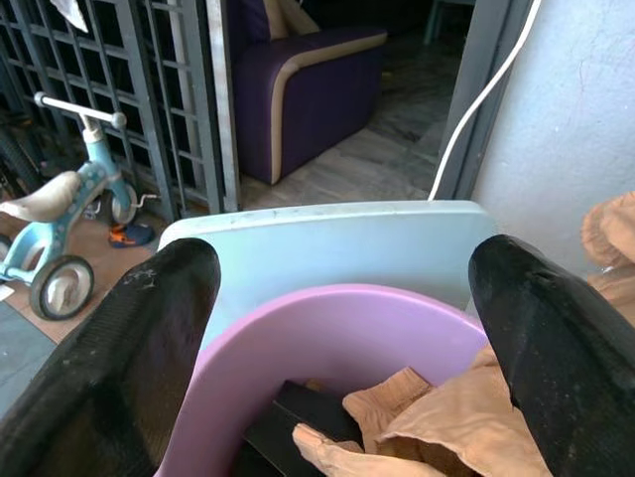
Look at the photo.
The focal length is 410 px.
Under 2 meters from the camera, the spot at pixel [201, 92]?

Yep.

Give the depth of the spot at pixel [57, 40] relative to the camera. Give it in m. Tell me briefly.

1.241 meters.

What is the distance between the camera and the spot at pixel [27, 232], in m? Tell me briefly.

1.097 meters from the camera.

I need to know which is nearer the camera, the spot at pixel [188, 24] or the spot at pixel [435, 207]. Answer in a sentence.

The spot at pixel [435, 207] is the nearer one.

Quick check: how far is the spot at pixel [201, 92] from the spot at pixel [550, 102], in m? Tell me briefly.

Best guess: 0.826 meters.

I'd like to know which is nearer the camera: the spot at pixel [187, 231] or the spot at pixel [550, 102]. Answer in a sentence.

That's the spot at pixel [187, 231].

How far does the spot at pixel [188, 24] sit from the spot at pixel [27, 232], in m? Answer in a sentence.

I'd say 0.705 meters.

